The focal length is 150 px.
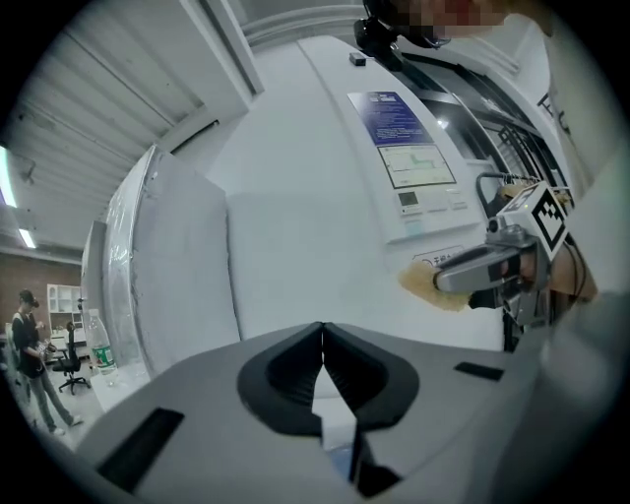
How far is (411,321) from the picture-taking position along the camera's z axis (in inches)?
17.21

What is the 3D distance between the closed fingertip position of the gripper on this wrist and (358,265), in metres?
0.407

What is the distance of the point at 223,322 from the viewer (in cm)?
43.3

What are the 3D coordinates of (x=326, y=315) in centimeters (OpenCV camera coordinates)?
(3.3, 21.9, 47.9)

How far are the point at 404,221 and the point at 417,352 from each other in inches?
19.62

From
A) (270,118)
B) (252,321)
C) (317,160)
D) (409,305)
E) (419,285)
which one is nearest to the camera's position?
(419,285)

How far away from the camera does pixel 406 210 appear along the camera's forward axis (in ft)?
1.506

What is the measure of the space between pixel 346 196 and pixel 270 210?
1.000 ft

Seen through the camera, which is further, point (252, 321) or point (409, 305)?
point (252, 321)

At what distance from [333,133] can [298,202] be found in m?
0.393

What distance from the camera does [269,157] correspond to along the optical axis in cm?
61.6

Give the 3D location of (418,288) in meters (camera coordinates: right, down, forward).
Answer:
(0.124, 0.046, 0.156)

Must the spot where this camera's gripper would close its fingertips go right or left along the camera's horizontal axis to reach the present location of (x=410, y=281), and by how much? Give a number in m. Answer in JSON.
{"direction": "right", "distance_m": 0.106}

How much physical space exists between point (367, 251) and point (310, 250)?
0.653 feet

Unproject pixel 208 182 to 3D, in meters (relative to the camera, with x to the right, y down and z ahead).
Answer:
(-0.425, -0.270, 0.477)

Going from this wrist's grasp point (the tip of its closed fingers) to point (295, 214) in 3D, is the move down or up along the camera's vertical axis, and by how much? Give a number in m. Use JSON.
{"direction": "up", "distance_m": 0.195}

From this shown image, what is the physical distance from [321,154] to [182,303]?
0.730 meters

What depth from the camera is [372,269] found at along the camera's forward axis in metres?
0.485

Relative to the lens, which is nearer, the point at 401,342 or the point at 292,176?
the point at 401,342

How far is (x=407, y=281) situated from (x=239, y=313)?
580 millimetres

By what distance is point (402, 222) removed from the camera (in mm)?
457

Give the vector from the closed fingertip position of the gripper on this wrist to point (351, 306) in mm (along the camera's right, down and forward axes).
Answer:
(111, 133, 364)

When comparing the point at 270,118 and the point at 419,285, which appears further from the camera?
the point at 270,118

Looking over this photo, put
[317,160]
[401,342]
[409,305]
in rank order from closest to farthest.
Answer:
[401,342] < [409,305] < [317,160]

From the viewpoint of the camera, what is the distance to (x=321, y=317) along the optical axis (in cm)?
48.0

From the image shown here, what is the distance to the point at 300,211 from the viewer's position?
0.550m

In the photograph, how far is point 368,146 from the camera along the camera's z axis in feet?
1.717
